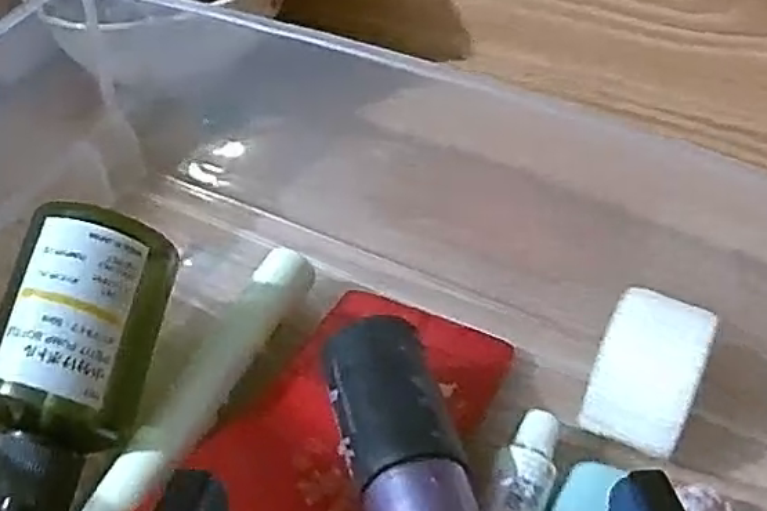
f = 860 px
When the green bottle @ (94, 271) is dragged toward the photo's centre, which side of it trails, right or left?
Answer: left
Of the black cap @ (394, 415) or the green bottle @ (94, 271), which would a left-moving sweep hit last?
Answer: the green bottle
